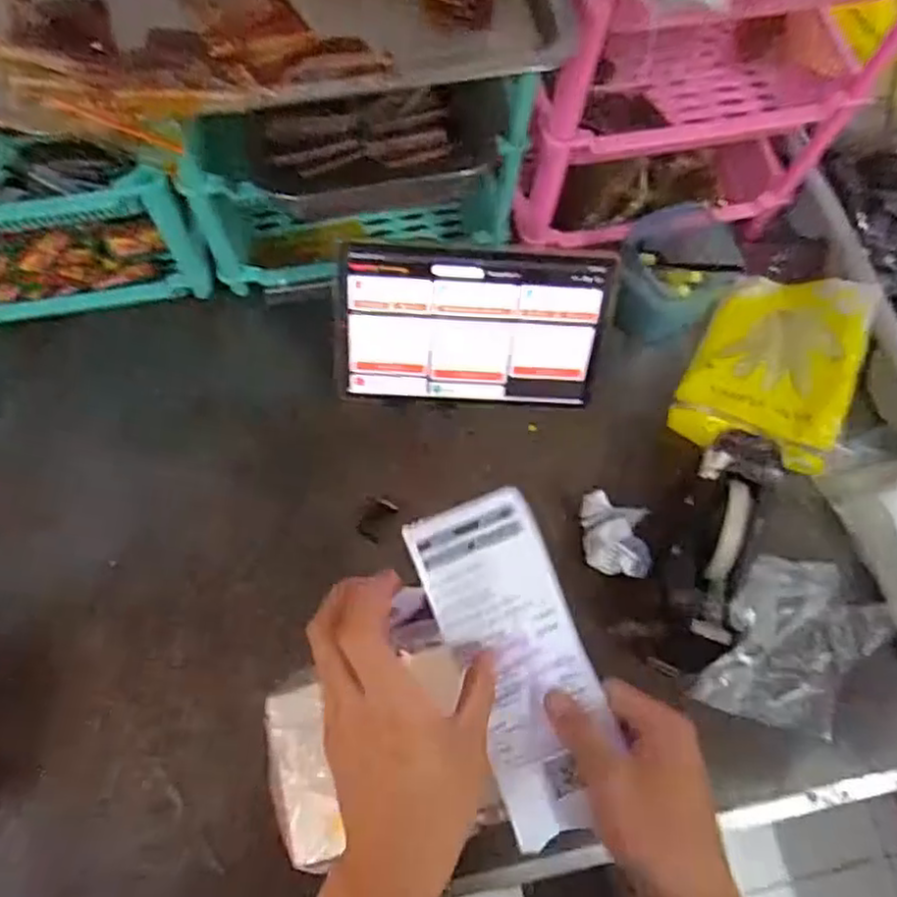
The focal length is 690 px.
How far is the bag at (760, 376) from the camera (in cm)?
69.2
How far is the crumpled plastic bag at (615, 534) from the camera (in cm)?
64.9
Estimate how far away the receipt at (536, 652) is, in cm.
42.2
